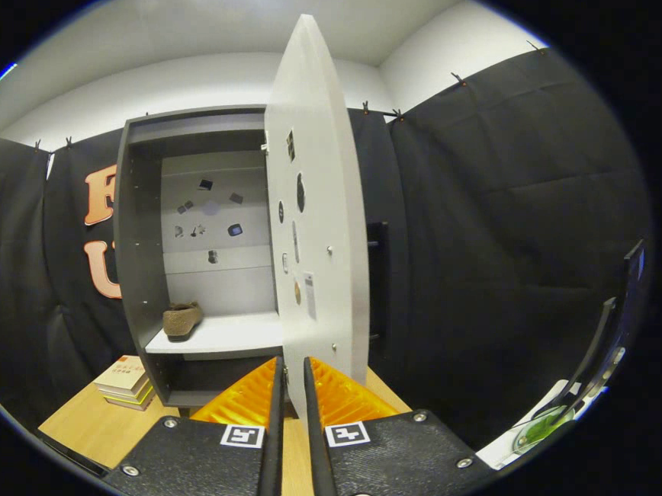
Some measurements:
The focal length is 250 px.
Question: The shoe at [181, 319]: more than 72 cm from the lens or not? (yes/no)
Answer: no

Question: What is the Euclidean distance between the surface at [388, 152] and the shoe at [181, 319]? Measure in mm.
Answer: roughly 1134 mm

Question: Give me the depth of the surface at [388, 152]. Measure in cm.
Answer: Approximately 110.0 cm.

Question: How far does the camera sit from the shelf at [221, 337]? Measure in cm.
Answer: Roughly 49.7 cm from the viewpoint.

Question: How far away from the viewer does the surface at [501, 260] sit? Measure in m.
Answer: Estimated at 0.806 m.

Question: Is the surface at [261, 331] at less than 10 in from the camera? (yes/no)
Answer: no

